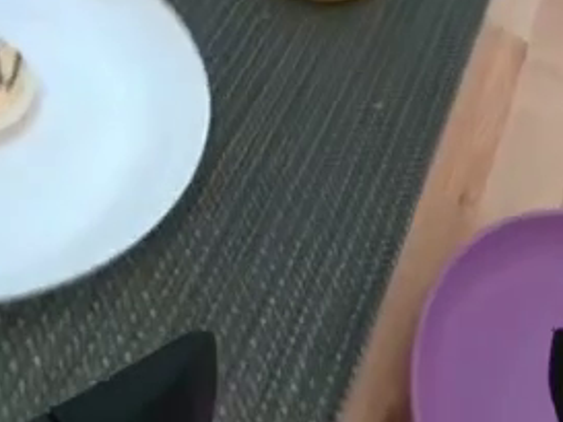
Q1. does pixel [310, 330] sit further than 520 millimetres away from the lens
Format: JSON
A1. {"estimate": false}

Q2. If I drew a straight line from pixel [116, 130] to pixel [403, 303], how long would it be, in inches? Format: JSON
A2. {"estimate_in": 5.9}

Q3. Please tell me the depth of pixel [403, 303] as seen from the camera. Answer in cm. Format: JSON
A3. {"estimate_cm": 30.0}

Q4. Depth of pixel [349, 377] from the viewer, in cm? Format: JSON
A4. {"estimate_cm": 27.6}

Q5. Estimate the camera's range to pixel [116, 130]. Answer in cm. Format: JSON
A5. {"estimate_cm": 30.7}

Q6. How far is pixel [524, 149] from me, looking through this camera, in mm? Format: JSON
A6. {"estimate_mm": 365}

